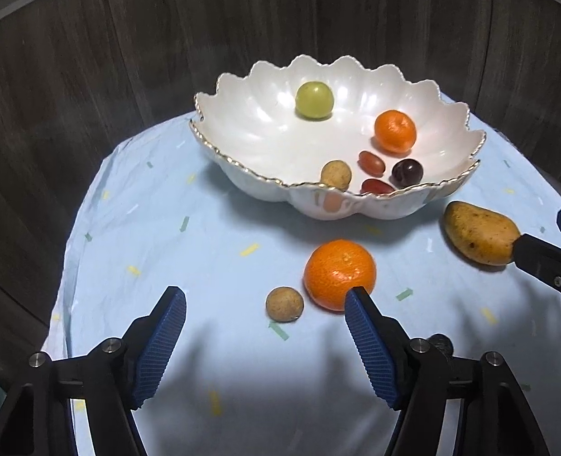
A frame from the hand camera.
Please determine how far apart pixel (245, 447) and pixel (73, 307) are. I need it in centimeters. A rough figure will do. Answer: 16 cm.
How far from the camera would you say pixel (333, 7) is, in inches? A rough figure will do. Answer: 18 in.
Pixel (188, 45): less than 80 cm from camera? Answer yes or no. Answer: Yes.
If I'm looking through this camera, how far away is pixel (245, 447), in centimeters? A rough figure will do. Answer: 11 cm.
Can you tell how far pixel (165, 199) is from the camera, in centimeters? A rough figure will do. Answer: 24 cm.
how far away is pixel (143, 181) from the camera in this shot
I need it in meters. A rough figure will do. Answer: 0.26 m.
